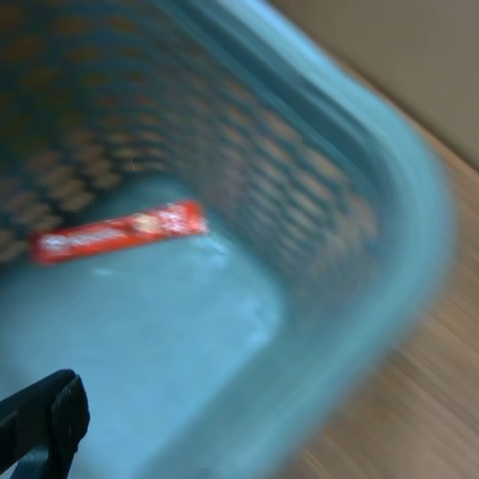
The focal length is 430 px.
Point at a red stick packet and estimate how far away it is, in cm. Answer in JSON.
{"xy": [173, 220], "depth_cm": 42.9}
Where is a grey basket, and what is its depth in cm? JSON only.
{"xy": [76, 112], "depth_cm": 33.6}
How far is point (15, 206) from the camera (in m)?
0.356
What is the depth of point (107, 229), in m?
0.419
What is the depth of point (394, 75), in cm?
52.4
